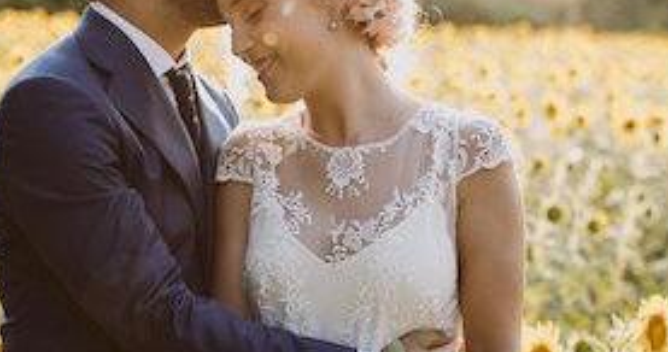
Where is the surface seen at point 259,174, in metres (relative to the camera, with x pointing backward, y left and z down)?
(-2.53, 0.15, 0.00)

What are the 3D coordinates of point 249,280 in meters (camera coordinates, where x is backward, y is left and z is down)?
(-2.46, 0.16, 0.20)

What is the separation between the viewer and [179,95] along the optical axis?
8.53 ft

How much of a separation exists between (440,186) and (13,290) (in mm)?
817

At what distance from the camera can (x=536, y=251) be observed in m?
5.44

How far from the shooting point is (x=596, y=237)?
5717 mm

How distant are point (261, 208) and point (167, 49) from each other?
38cm

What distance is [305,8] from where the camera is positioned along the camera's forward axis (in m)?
2.43

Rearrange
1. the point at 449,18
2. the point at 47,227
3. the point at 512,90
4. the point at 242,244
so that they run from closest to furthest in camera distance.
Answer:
1. the point at 47,227
2. the point at 242,244
3. the point at 512,90
4. the point at 449,18

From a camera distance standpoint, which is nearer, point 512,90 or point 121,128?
point 121,128

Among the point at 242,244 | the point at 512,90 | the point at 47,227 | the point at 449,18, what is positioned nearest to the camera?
the point at 47,227

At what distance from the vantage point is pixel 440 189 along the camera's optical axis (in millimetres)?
2393

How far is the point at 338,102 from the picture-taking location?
253 cm

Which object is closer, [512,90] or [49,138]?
[49,138]

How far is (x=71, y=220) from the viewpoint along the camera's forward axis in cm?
211

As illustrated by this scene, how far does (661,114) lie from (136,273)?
236 inches

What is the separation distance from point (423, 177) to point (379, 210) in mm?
104

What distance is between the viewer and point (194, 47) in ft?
41.1

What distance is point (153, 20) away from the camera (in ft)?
8.26

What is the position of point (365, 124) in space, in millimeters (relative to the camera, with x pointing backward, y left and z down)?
(-2542, -60, -102)

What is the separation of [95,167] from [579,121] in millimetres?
5355

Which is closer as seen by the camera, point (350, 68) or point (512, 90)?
point (350, 68)

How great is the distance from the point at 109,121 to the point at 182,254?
294mm
